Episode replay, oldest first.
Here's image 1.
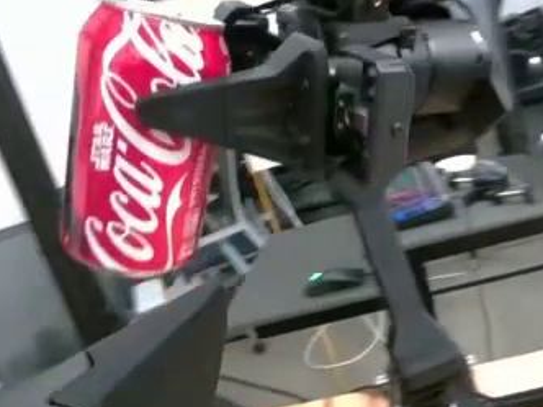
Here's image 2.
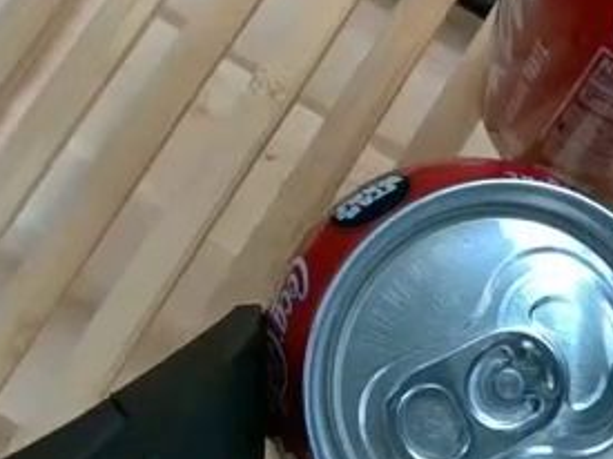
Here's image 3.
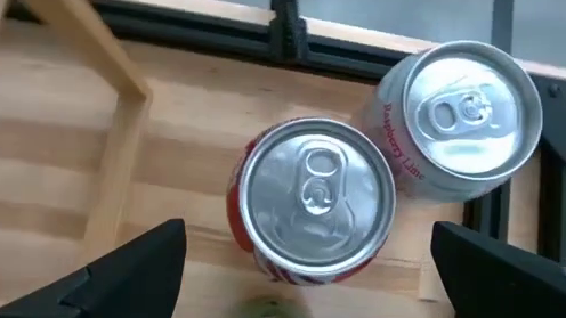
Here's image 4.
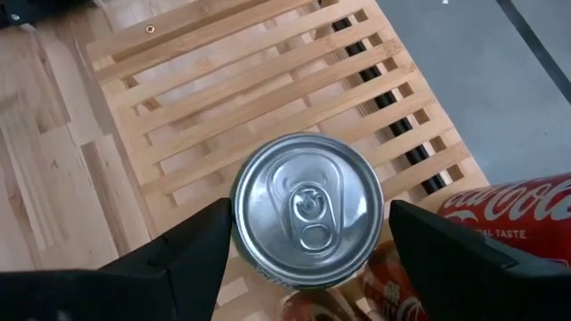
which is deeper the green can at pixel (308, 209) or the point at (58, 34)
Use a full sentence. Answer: Of the two, the green can at pixel (308, 209) and the point at (58, 34), the farther is the point at (58, 34).
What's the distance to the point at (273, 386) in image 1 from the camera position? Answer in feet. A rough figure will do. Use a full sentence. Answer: The point at (273, 386) in image 1 sits 9 feet from the camera.
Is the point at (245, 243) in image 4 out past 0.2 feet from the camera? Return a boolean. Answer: True
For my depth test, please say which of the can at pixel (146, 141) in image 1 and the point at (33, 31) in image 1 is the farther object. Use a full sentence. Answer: Given the can at pixel (146, 141) in image 1 and the point at (33, 31) in image 1, the farther one from the lens is the point at (33, 31) in image 1.
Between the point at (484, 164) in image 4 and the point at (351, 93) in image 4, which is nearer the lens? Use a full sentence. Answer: Between the point at (351, 93) in image 4 and the point at (484, 164) in image 4, the one closer to the camera is the point at (351, 93) in image 4.
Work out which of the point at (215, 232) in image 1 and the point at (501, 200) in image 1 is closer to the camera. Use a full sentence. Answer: Between the point at (215, 232) in image 1 and the point at (501, 200) in image 1, the one more in the foreground is the point at (501, 200) in image 1.
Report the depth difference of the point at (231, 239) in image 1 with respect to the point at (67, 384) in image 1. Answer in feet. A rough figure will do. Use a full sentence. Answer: The extra depth of the point at (231, 239) in image 1 over the point at (67, 384) in image 1 is 9 feet.
